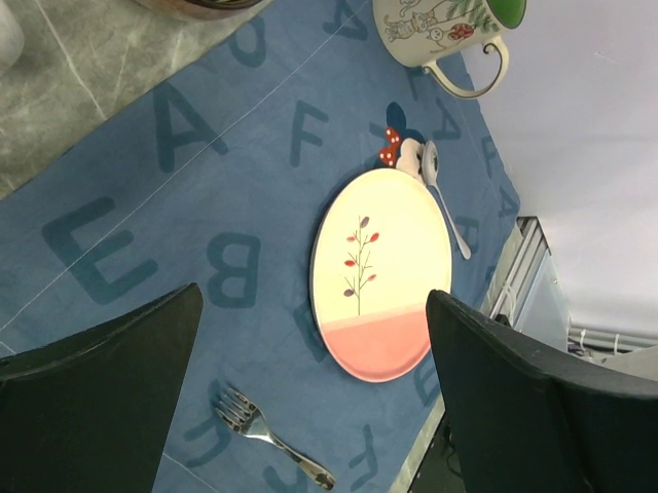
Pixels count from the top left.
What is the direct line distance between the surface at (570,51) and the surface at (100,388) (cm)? roughly 55.6 centimetres
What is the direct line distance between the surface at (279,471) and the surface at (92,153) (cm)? roughly 27.3 centimetres
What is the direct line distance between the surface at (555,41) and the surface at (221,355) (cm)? roughly 49.0 centimetres
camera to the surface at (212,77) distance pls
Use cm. roughly 28.5 centimetres
